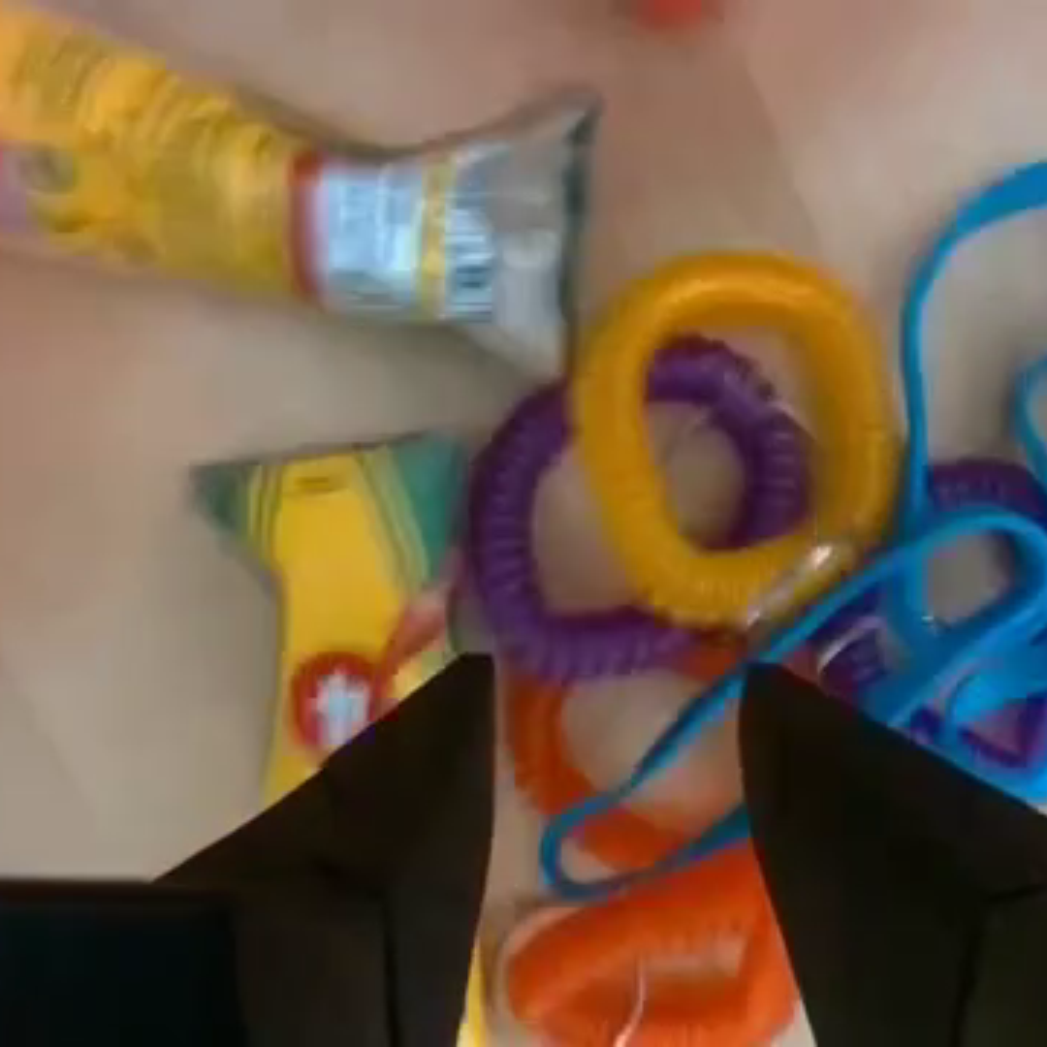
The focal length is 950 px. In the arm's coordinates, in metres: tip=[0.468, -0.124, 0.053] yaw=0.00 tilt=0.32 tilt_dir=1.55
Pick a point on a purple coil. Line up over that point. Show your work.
Purple coil: pixel (574, 539)
Going straight down, the gripper lands at: (580, 638)
Gap right in the picture ≈ -0.002 m
Gap up in the picture ≈ 0.018 m
Picture right, in the arm's axes = (cos(yaw), sin(yaw)) = (cos(0.00), sin(0.00)) = (1.000, 0.000)
Picture up, in the arm's axes = (-sin(yaw), cos(yaw)) = (0.000, 1.000)
Move = gap right × picture right + gap up × picture up = -0.002 × (1.000, 0.000) + 0.018 × (0.000, 1.000) = (-0.002, 0.018) m
Target = tip + move = (0.468, -0.124) + (-0.002, 0.018) = (0.466, -0.106) m
Length of the move = √((-0.002)² + 0.018²) = 0.018 m
Lined up to begin with (within 0.02 m)? 0.018 < 0.02, so yes
